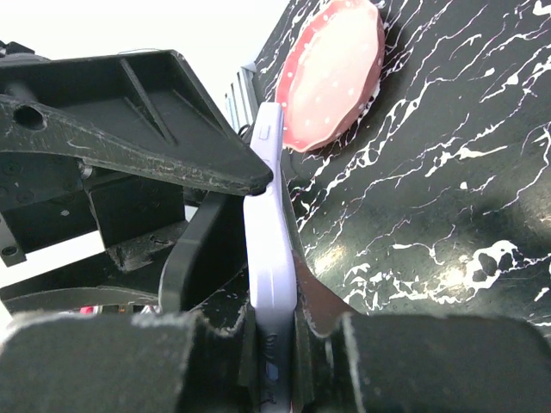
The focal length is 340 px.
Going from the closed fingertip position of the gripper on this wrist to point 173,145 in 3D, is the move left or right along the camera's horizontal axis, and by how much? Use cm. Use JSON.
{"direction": "left", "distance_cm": 3.6}

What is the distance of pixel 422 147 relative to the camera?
11.71 inches

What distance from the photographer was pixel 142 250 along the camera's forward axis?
185 millimetres

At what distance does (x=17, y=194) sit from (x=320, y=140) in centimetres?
30.2

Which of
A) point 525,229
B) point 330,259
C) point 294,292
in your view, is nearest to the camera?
point 294,292

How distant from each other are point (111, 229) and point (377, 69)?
29.8cm

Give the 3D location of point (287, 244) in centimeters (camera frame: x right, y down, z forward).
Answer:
(0.2, 1.0, 9.4)

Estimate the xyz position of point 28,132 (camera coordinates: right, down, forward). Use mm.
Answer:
(-83, -26, 110)

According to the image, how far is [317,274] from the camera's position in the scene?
384mm

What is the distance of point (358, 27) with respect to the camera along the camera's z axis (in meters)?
0.387

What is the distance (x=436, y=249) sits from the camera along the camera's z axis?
0.882 ft

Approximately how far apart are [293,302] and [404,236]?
0.773ft

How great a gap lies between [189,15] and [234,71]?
142mm

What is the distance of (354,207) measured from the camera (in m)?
0.355

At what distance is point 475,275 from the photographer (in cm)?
23.9

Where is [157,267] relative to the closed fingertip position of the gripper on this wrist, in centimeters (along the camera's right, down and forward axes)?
(-6.2, 1.1, 2.7)

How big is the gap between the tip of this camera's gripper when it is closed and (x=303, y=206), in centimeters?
28.5

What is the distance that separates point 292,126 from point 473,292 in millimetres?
314

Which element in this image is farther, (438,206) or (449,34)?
(449,34)

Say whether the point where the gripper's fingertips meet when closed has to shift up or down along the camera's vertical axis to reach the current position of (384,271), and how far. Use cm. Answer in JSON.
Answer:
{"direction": "down", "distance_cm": 3.7}

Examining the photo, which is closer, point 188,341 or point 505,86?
point 188,341

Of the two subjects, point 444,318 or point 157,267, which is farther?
point 157,267

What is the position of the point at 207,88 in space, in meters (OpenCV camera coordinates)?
(-0.156, -0.269, 0.741)

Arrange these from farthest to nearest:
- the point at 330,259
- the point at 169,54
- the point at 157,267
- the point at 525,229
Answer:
the point at 330,259 → the point at 525,229 → the point at 157,267 → the point at 169,54

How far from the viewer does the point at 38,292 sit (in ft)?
0.527

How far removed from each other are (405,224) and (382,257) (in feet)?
0.124

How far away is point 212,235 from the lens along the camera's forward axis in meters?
0.113
